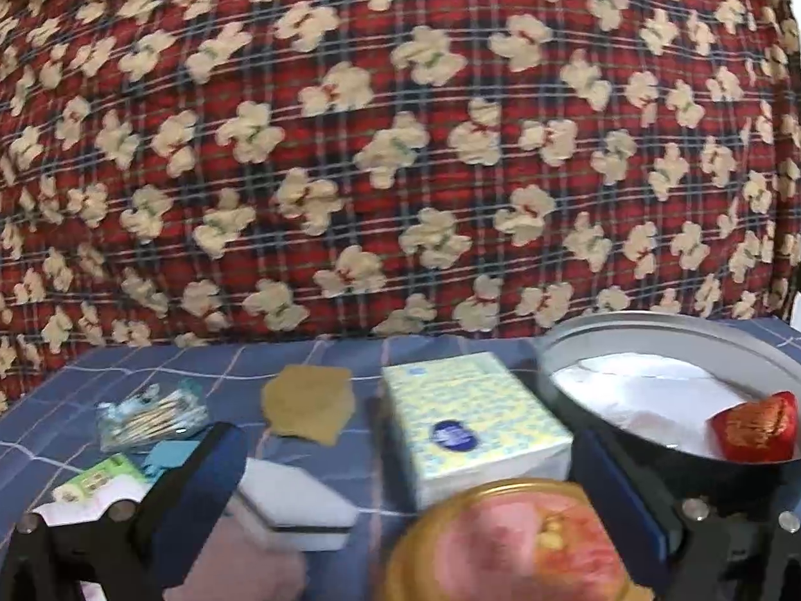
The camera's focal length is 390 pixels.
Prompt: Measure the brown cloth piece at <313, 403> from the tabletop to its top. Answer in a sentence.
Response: As it sits, the brown cloth piece at <313, 403> is 3.8 centimeters tall.

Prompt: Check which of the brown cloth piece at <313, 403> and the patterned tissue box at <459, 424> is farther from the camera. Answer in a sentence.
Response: In this photo, of the brown cloth piece at <313, 403> and the patterned tissue box at <459, 424>, the more distant one is the brown cloth piece.

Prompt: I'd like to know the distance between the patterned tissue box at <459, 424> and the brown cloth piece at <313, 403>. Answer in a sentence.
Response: The straight-line distance between the patterned tissue box at <459, 424> and the brown cloth piece at <313, 403> is 11.5 centimeters.

